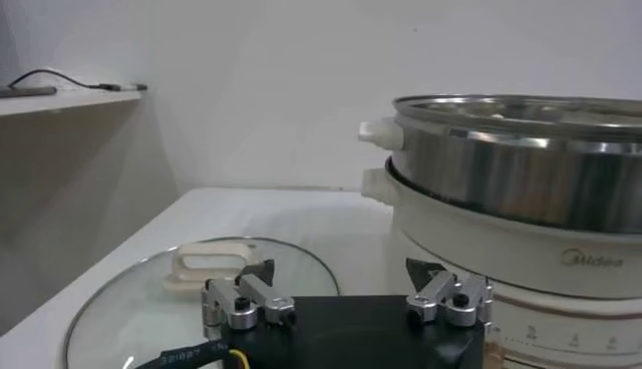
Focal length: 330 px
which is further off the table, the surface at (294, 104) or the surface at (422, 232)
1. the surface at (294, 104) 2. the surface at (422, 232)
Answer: 1.
